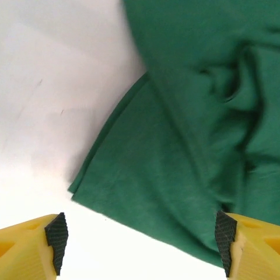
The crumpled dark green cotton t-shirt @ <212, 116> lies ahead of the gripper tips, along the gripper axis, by 4 in.
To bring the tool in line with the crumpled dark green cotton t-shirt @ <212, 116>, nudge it right.
